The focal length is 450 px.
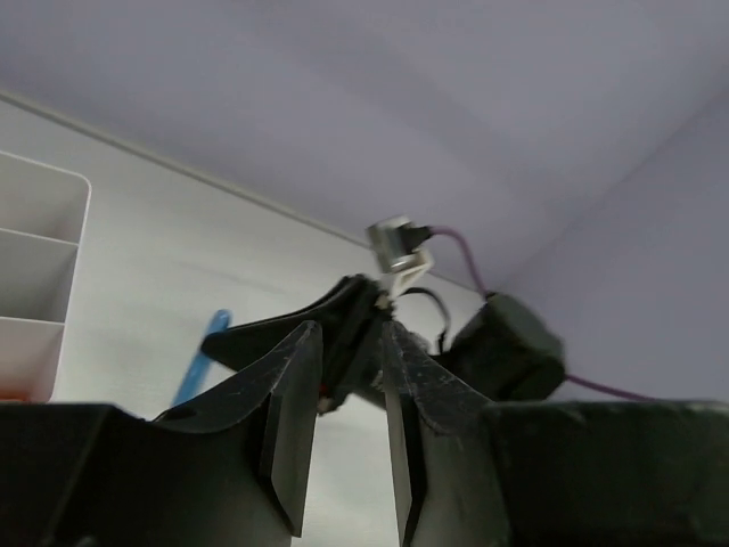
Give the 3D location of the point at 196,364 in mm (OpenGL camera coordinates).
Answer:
(-117, -57, -303)

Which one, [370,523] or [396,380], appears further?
[370,523]

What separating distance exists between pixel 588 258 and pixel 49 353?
36.75 inches

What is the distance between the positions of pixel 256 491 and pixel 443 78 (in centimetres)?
70.2

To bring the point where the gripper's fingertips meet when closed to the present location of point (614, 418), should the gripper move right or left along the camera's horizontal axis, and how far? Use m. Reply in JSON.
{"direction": "right", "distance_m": 0.024}

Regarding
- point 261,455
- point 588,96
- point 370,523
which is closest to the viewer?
point 261,455

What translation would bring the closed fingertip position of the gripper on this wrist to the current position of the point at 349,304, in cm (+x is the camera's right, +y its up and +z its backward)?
(-0.7, 0.0, -15.0)

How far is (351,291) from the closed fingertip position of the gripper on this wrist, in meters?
0.150

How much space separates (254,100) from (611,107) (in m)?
0.616

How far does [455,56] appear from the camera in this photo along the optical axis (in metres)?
0.650

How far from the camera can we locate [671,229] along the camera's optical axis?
0.816m

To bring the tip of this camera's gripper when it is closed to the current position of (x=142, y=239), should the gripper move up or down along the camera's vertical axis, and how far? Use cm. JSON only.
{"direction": "up", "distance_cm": 6.0}

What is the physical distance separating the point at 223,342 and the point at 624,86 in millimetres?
805

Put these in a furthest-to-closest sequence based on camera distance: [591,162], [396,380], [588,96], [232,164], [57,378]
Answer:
[591,162] → [588,96] → [232,164] → [57,378] → [396,380]

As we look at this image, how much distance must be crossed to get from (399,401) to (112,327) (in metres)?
0.389

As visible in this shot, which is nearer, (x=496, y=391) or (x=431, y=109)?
(x=496, y=391)

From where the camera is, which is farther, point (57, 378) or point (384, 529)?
point (384, 529)

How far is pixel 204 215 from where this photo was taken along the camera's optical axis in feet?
1.909

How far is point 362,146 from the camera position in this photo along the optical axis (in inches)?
28.37

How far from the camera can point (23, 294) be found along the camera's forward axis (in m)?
0.301

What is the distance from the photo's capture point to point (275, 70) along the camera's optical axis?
0.601 meters

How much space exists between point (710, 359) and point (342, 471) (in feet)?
2.129

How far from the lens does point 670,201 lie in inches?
32.69

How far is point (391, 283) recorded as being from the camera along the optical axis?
323mm

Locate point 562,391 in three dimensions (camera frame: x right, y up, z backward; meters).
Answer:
(0.395, -0.226, -0.900)

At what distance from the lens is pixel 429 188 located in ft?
2.688

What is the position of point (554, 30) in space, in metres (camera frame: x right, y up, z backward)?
(0.279, 0.373, -0.659)
